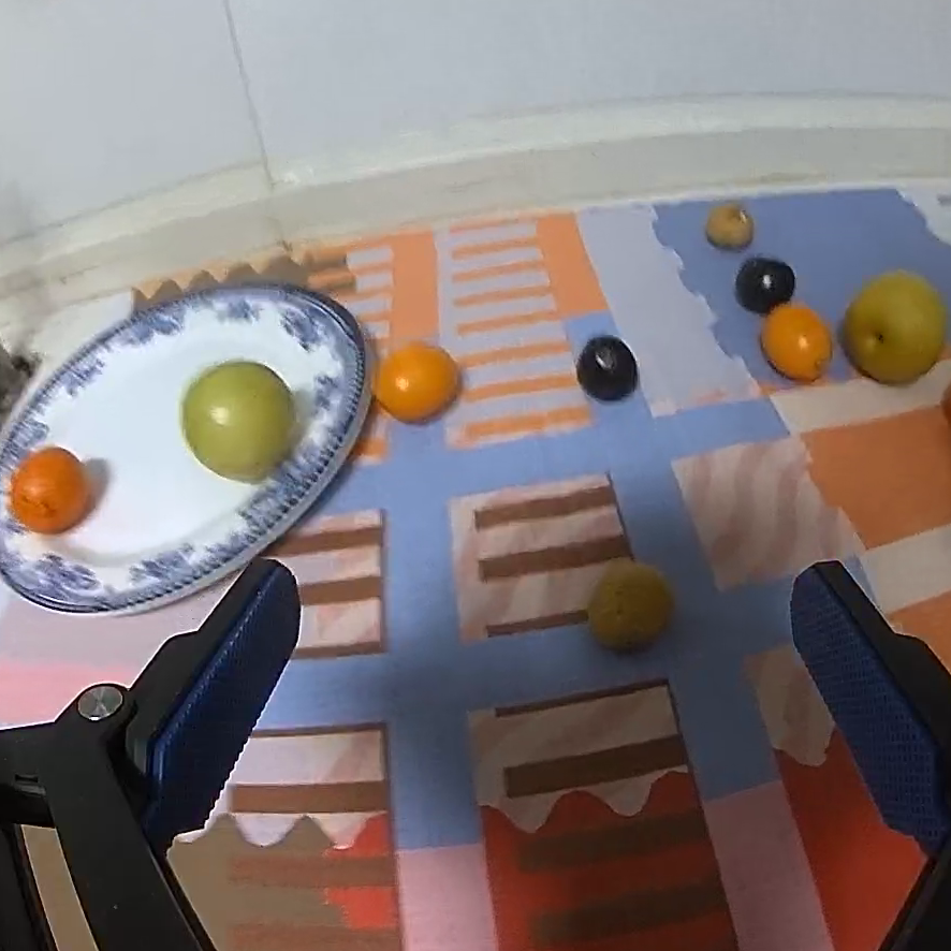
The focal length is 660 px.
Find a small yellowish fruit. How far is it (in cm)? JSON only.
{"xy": [631, 602], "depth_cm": 18.6}
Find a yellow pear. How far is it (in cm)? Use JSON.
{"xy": [894, 325], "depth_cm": 25.2}
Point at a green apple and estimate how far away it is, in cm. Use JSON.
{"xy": [237, 420], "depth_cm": 23.2}
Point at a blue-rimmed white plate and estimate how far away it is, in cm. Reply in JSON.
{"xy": [49, 581], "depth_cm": 20.6}
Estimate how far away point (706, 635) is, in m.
0.20
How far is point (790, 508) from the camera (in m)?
0.23
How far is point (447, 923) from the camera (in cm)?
13.2
